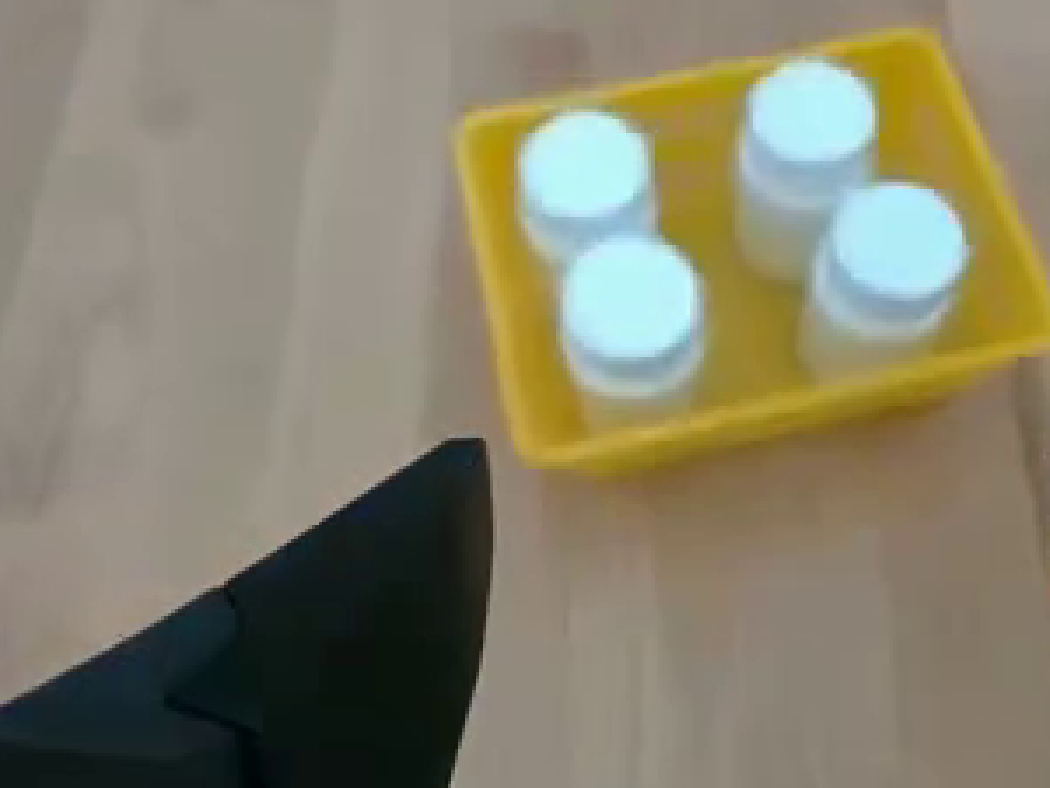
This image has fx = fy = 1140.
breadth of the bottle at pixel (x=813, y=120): 3.9 centimetres.
